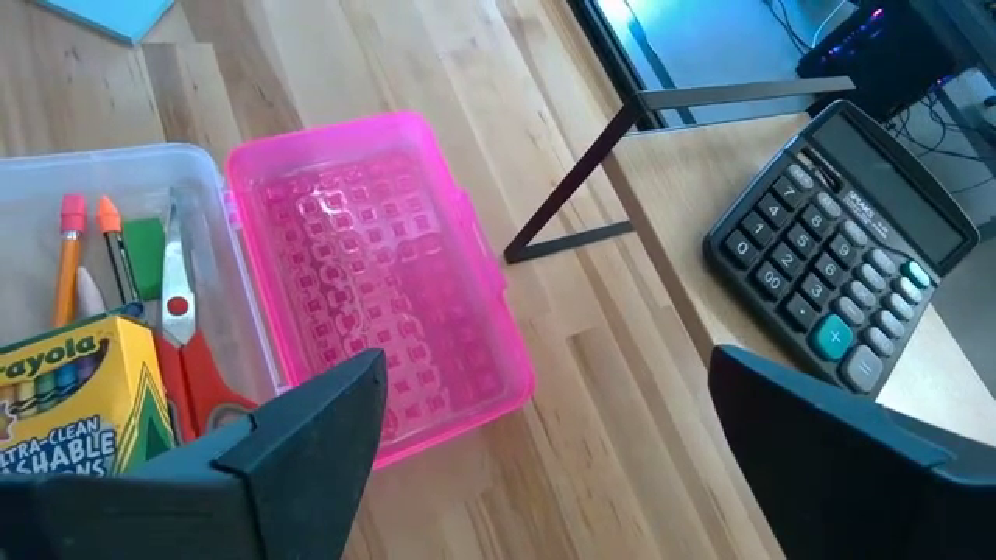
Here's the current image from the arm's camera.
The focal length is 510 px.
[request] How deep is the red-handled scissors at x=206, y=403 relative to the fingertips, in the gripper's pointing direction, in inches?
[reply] 5.3 inches
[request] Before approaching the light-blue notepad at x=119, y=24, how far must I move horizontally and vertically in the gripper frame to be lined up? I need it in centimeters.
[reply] left 27.7 centimeters, then up 10.1 centimeters
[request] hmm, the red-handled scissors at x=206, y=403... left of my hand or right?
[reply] left
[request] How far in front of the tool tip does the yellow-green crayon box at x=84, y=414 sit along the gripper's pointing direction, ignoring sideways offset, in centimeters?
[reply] 8.5 centimeters
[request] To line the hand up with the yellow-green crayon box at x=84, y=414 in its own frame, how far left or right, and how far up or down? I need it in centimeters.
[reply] left 19.2 centimeters, then down 7.3 centimeters
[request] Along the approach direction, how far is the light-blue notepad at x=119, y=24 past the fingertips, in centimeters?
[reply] 28.7 centimeters
